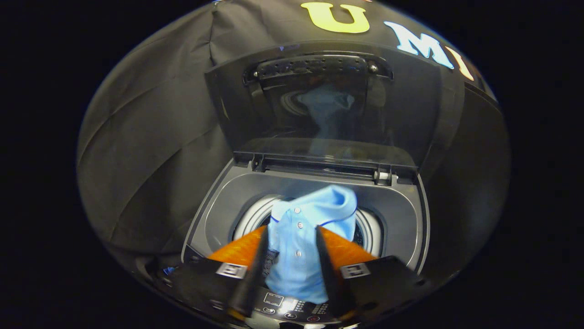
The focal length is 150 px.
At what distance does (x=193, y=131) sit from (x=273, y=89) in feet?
1.737

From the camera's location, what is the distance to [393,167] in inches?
8.32

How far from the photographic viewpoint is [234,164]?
1.034ft

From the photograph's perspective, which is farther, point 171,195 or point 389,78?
point 171,195

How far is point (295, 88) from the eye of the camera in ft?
0.561

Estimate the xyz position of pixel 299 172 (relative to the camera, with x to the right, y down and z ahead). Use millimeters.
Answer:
(5, 4, 261)

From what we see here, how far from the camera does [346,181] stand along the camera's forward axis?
0.230 metres

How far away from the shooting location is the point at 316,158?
0.250 m

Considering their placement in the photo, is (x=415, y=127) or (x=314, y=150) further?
(x=314, y=150)

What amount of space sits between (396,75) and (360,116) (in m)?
0.089

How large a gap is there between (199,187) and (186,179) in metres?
0.084

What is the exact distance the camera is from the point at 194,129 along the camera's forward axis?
0.509 meters

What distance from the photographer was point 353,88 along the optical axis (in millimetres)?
151

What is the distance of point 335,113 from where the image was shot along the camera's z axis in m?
0.185

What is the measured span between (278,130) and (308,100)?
76 mm

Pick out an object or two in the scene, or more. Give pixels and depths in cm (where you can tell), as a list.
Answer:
- light blue shirt (303, 224)
- washing machine (228, 201): 27.2 cm
- lid (328, 105): 17.9 cm
- control panel (292, 307)
- round drum (248, 219)

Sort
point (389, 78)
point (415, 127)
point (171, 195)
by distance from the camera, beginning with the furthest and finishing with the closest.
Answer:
point (171, 195) → point (415, 127) → point (389, 78)

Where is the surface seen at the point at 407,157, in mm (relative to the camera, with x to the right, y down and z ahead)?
(180, -24, 195)
